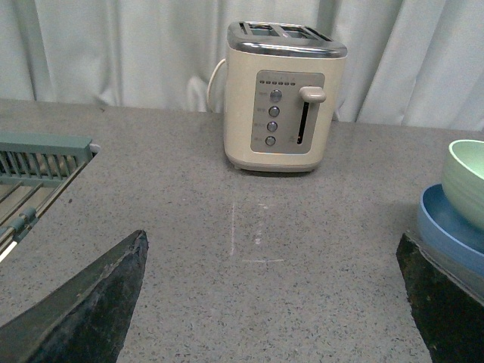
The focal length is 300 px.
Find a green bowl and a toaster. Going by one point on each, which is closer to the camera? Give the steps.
Green bowl: pixel (463, 175), depth ~ 27.9 cm
Toaster: pixel (284, 67), depth ~ 37.3 cm
Compare the depths: 27.9 < 37.3
Closer: green bowl
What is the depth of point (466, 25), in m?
0.57
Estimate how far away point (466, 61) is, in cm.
61.1
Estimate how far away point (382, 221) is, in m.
0.40
